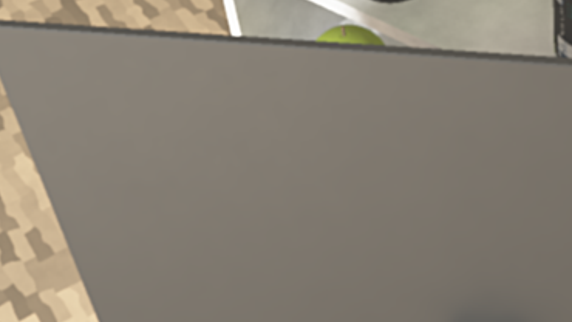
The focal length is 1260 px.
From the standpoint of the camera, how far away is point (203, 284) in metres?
0.904

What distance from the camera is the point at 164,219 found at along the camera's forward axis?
86.5cm

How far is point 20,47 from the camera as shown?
78.5 cm

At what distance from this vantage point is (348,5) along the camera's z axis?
40.60 inches

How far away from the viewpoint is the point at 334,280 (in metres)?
0.860

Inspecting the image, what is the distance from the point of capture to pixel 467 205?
2.528ft

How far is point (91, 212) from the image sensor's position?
882 millimetres

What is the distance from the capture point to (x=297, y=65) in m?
0.729

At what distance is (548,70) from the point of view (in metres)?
0.677
